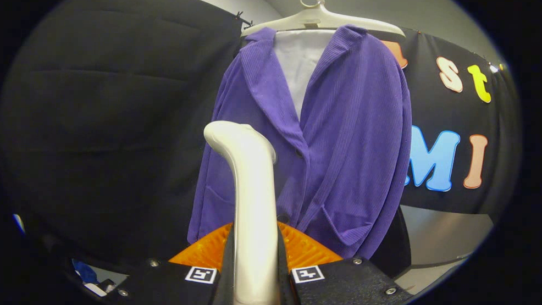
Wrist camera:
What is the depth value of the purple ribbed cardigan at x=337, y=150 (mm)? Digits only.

227

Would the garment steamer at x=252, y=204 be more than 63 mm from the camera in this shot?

yep

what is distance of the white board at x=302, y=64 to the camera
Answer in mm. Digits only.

282

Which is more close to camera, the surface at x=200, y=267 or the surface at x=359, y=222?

surface at x=200, y=267

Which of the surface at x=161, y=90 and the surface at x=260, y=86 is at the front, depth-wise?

surface at x=260, y=86

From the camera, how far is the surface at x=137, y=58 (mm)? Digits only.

515

